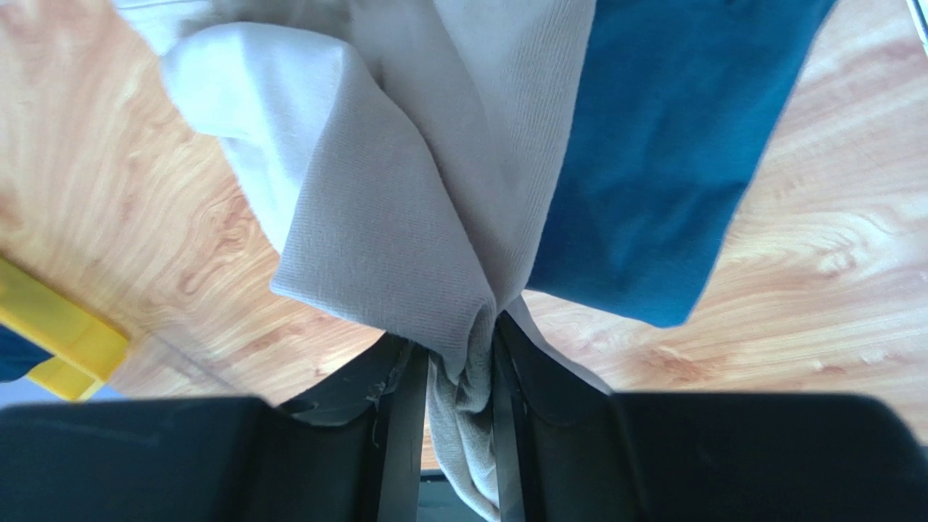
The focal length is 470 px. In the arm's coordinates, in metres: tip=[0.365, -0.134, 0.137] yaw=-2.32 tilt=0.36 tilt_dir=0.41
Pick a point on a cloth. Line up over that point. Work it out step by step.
Cloth: at (694, 60)
Where the gripper would land: (535, 140)
Error right in the picture: about 0.059 m
Error up in the picture: about 0.048 m
Picture right, in the arm's axes = (cos(yaw), sin(yaw)) = (cos(-2.32), sin(-2.32)) = (-0.681, -0.732)
Picture up, in the arm's axes = (-sin(yaw), cos(yaw)) = (0.732, -0.681)
Move = error right * picture right + error up * picture up = 0.059 * (-0.681, -0.732) + 0.048 * (0.732, -0.681) = (-0.005, -0.076) m
Target = tip + move = (0.365, -0.134) + (-0.005, -0.076) = (0.360, -0.210) m
Distance to move = sqrt((-0.005)^2 + (-0.076)^2) = 0.076 m
Lined up already (within 0.02 m)? 0.076 >= 0.02, so no
